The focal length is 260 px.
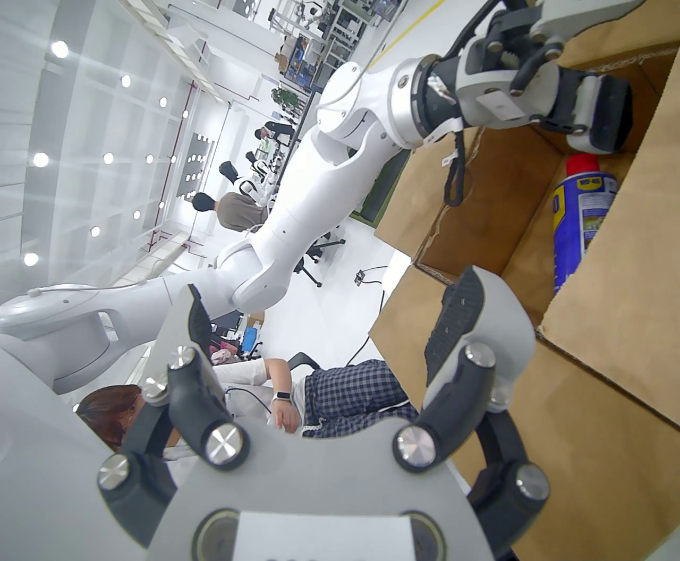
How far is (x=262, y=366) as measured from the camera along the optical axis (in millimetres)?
940

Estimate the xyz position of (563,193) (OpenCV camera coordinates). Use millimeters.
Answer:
(265, -88, 270)

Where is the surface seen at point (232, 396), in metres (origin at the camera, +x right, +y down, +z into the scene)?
(-0.333, 0.420, 0.838)

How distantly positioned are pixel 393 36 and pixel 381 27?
0.753m

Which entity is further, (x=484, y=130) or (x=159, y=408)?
(x=484, y=130)

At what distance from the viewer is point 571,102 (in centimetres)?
17.1

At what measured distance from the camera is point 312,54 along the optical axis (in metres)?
4.818

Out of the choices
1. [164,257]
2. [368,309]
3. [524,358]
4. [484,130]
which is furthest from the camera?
[164,257]

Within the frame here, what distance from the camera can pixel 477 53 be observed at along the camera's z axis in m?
0.153

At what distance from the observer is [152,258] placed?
17.805ft

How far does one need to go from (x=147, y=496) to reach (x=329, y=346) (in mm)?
2119

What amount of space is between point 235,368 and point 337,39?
5.896 metres

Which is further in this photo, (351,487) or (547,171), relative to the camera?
(547,171)

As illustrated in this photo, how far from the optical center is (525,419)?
0.169m

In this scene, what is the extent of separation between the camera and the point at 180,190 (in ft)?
18.782

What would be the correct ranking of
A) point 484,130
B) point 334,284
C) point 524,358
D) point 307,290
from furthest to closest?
point 307,290, point 334,284, point 484,130, point 524,358

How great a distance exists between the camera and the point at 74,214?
4031mm

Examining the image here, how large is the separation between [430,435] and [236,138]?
21.737 ft

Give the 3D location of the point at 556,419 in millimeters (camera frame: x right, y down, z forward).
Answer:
(149, 98, 154)

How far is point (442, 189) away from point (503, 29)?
21.6 centimetres

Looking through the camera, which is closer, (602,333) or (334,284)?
(602,333)

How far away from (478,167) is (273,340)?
356.3 cm

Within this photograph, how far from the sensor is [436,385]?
7.7 cm
